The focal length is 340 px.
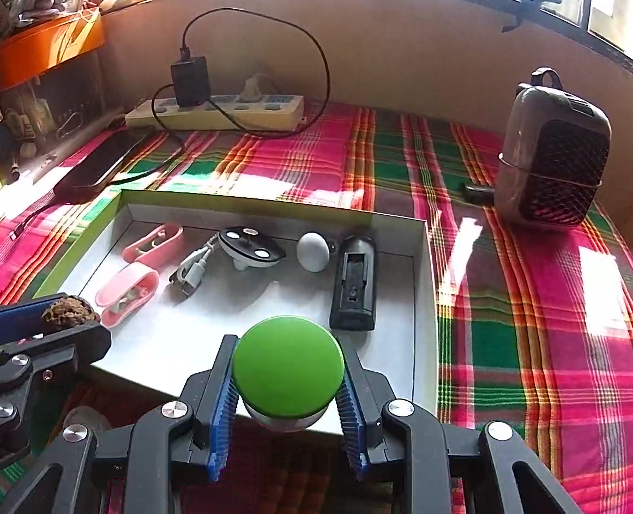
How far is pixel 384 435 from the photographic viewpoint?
75 millimetres

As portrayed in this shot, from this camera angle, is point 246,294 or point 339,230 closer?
point 246,294

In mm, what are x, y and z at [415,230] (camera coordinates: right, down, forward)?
(69, -18, 226)

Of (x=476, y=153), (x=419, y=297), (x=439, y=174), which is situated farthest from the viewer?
(x=476, y=153)

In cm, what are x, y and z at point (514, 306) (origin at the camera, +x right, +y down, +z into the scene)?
(14.7, 3.6, 21.6)

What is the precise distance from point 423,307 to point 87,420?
199 mm

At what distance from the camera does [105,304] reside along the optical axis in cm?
17.1

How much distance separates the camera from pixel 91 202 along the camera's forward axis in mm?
289

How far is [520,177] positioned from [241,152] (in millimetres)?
283

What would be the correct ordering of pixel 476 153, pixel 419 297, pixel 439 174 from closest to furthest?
pixel 419 297 < pixel 439 174 < pixel 476 153

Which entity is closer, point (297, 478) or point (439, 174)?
point (297, 478)

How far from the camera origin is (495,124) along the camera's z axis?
0.441 metres

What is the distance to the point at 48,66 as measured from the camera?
12.33 inches

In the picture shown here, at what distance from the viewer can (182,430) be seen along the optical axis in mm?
70

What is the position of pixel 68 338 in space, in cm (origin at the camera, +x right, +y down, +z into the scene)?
(-10.0, 3.4, 10.7)

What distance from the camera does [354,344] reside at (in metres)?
0.192

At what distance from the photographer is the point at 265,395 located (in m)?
0.088

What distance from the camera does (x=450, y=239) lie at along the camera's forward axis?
0.867 ft

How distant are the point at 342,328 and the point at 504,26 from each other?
0.460m

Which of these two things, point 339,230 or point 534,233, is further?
point 534,233

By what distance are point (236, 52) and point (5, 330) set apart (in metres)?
0.493

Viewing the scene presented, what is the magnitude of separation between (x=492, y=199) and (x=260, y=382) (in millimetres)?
305

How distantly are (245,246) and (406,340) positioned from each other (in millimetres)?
118
